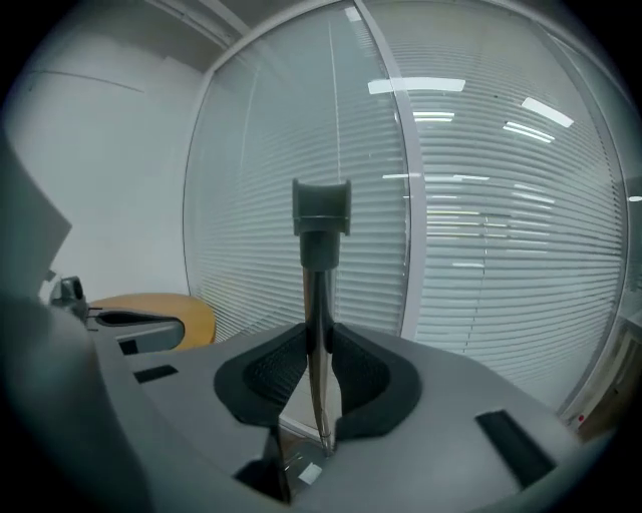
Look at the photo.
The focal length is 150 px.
The range from the camera to the handle at x=321, y=234 is 8 cm.
Measured from the camera, the farther of the spot at pixel x=426, y=319 and the spot at pixel x=272, y=157 is the spot at pixel x=272, y=157.
The camera's distance to the spot at pixel x=405, y=134 comes out to 23 cm.
distance from the spot at pixel x=386, y=168 to the handle at x=321, y=234 is roughly 26 cm
